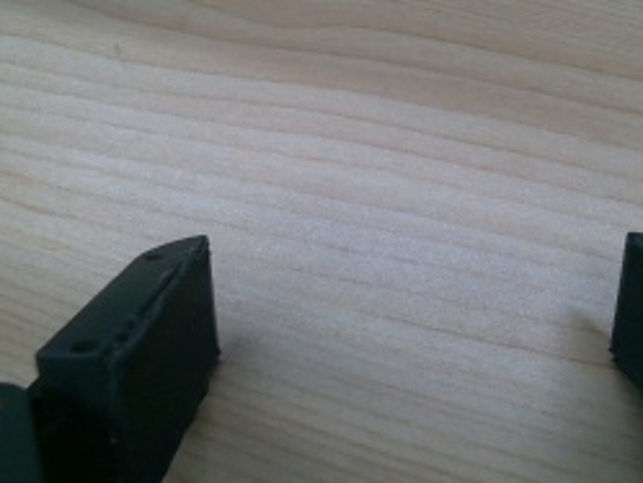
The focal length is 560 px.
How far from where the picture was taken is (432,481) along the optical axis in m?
0.093

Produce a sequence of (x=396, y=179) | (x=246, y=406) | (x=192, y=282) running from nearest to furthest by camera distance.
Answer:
(x=192, y=282) < (x=246, y=406) < (x=396, y=179)

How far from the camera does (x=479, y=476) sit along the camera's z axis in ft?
0.304

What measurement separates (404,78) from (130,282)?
88 mm

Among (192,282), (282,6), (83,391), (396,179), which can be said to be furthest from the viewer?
(282,6)

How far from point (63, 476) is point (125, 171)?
79 mm

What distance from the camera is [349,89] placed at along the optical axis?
135mm

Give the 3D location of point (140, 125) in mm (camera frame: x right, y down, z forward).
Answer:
(-42, -27, 134)

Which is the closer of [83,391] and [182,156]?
[83,391]

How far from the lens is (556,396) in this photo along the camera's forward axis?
97 mm

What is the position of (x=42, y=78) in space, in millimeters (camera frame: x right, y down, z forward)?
(-68, -40, 143)

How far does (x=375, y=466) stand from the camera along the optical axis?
0.311 ft

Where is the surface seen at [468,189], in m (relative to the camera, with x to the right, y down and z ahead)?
(0.032, -0.011, 0.119)

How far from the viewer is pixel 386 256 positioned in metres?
0.113

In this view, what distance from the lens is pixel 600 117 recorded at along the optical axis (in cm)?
12.6

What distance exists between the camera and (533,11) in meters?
0.144

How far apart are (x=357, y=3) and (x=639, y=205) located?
0.088m

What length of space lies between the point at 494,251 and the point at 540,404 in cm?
3.1

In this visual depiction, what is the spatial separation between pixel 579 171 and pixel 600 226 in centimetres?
1.4

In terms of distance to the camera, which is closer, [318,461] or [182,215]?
[318,461]

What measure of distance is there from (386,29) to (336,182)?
0.162 feet

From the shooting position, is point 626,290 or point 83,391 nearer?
point 83,391

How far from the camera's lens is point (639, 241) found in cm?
8.2
